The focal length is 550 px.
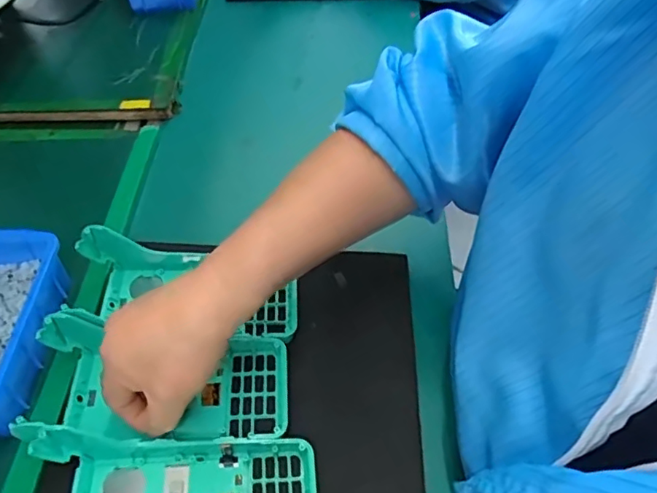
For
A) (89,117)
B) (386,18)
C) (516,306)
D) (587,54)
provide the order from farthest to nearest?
1. (386,18)
2. (89,117)
3. (516,306)
4. (587,54)

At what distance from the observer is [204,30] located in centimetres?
68.6

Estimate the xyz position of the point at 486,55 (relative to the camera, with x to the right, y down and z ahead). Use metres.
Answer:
(0.085, -0.105, 0.301)

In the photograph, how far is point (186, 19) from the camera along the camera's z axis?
71.1 centimetres

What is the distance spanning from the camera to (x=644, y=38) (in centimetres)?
23.9

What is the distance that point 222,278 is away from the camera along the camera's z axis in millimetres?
328

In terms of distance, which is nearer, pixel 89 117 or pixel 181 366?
pixel 181 366

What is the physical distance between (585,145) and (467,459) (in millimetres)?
186

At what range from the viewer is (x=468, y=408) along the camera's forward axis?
1.068 ft

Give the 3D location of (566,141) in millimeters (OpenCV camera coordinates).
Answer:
(114, -52, 272)

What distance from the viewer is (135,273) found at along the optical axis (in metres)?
0.452

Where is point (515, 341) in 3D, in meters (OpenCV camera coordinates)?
(0.098, 0.049, 0.299)

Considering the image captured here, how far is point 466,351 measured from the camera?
0.329m

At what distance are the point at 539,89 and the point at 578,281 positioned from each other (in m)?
0.091

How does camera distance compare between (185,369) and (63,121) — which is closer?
(185,369)

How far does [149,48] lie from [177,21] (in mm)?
82

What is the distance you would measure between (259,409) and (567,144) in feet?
0.858

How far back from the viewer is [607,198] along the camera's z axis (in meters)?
0.250

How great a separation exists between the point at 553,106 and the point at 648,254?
0.084 meters

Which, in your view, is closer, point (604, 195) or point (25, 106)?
point (604, 195)

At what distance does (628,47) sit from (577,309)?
0.116 meters

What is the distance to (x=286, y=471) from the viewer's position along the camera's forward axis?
0.368 metres

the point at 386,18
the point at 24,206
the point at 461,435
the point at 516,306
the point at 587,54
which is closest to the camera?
the point at 587,54
